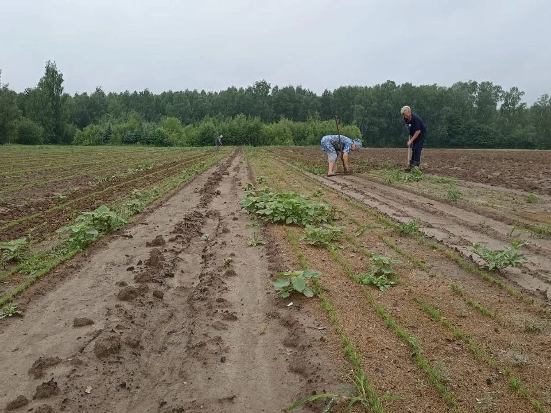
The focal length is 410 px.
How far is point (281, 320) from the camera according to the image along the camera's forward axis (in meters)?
3.68

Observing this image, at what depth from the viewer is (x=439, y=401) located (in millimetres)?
2529

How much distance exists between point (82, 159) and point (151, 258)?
73.1 ft

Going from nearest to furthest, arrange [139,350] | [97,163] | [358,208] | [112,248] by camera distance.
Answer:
[139,350] → [112,248] → [358,208] → [97,163]

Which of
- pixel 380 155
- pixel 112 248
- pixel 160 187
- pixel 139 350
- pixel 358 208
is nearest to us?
pixel 139 350

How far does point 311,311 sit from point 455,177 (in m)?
11.9

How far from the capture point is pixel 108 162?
76.6ft

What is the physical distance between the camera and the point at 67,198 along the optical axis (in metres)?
10.4

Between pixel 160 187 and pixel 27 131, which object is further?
pixel 27 131

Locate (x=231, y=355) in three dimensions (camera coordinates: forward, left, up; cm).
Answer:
(317, 34, -117)

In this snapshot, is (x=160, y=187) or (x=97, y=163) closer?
(x=160, y=187)

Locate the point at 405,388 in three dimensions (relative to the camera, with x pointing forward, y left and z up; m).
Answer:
(2.66, -0.85, -1.19)

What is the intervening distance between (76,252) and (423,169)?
14.5 metres

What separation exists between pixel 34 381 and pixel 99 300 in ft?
4.49

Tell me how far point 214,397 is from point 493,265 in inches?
136

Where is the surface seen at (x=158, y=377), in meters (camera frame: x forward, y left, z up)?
(2.96, 0.85, -1.24)

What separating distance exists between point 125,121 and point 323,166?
229 ft

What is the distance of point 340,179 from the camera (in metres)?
13.3

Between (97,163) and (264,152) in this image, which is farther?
(264,152)

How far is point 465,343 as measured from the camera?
3166 mm

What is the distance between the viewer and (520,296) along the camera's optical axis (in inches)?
155

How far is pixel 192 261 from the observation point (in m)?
5.45

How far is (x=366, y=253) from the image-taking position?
542cm
